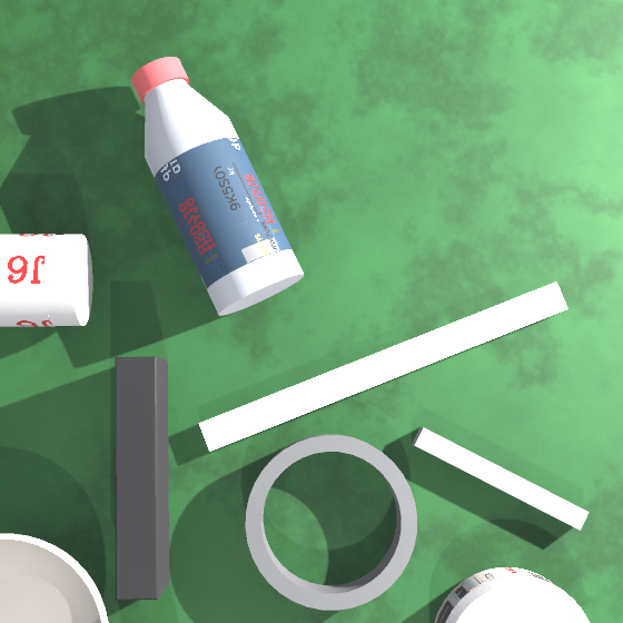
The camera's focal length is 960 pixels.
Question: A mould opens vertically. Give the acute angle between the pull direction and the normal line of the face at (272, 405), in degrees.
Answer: 0

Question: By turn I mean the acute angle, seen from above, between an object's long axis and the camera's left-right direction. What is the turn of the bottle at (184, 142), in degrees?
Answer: 65

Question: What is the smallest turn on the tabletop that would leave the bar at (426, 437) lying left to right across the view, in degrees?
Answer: 27

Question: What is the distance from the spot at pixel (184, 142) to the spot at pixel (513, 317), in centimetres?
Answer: 21

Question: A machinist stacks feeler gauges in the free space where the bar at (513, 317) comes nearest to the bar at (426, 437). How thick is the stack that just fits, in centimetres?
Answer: 3

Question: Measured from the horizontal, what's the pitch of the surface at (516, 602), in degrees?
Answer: 0

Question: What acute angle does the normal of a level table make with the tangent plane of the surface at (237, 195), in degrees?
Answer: 65

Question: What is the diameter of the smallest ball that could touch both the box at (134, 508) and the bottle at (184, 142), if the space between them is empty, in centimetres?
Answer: 4

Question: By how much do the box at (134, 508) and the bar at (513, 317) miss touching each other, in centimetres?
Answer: 2

